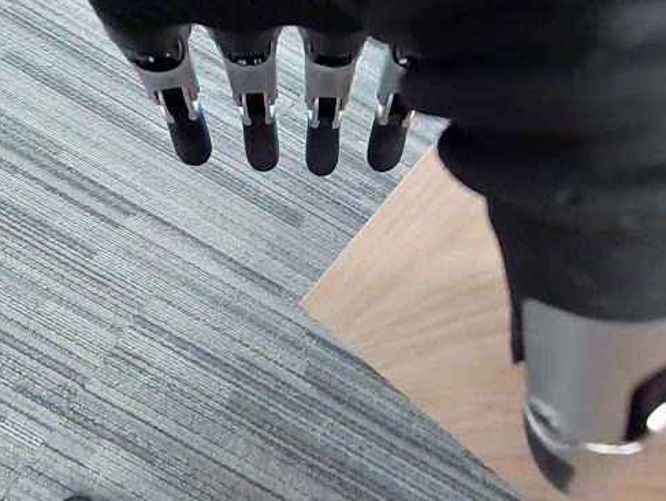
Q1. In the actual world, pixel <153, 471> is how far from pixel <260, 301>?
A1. Estimated: 0.23 meters.

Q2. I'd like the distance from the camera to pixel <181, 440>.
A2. Its depth is about 0.47 meters.

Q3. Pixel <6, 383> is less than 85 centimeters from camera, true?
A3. Yep

